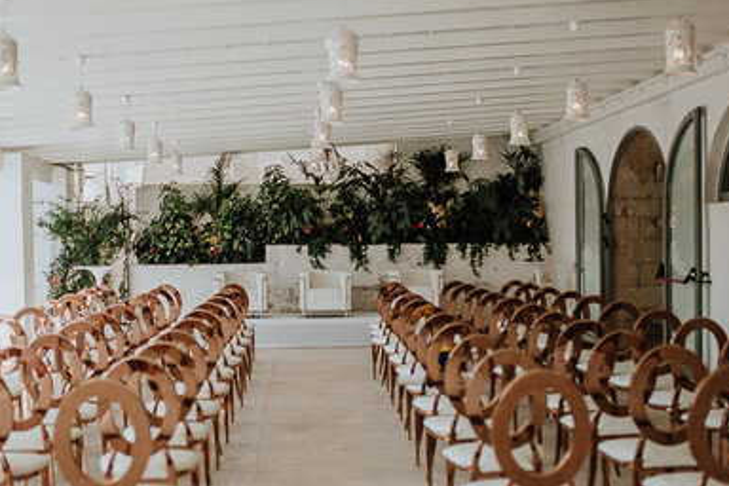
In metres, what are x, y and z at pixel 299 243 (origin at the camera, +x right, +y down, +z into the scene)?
(-1.14, 0.02, 15.23)

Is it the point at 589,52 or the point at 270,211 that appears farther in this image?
the point at 270,211

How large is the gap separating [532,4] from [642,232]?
6398mm

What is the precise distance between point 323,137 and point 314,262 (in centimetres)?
545

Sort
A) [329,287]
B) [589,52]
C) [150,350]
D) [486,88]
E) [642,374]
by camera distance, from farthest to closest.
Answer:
[329,287], [486,88], [589,52], [150,350], [642,374]

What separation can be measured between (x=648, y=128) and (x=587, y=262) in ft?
9.13

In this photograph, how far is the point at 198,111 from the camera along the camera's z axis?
1001cm

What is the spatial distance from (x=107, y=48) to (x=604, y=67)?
490 centimetres

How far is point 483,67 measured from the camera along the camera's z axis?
8.59 meters

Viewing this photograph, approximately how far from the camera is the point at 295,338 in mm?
12918

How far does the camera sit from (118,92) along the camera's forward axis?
8.61 m

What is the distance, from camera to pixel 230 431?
23.2 feet

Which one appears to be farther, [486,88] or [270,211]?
[270,211]

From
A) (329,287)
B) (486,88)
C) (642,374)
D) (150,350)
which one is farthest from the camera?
(329,287)

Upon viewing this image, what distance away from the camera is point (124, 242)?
15.2 meters

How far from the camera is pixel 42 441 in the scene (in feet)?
15.5

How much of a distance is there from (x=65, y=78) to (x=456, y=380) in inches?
194

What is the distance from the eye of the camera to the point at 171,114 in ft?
33.8

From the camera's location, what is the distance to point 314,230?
50.4 feet

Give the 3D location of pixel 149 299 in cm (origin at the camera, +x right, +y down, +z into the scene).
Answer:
(-234, 61, 947)

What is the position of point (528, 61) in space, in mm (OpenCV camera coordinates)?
(1537, -1705, 8455)

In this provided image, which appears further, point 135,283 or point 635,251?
point 135,283

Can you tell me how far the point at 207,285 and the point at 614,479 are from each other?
10200 millimetres
